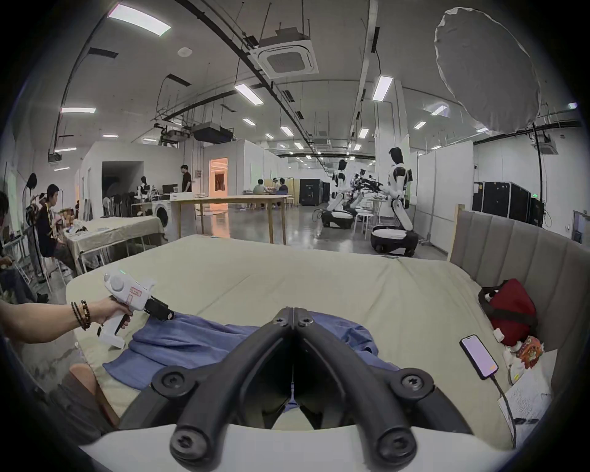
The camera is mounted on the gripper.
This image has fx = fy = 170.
Input: Checking: how far is the surface at <418, 176> from my camera right now?
Output: 3.10 m
Input: Checking: how far is the surface at <432, 319> from my camera right now?
Output: 0.40 m
Input: Checking: how far is the surface at <178, 347> from my camera right now?
Output: 0.30 m
Input: Checking: how far is the surface at <348, 85> from my camera right now?
Output: 4.76 m
Input: Checking: how far is the surface at <277, 189> from my camera right now?
Output: 6.68 m
Input: Checking: how far is the surface at <394, 202> from my camera right now?
Output: 2.19 m
Input: How far off is the surface at <271, 237> from whoever took this picture?
Output: 2.06 m
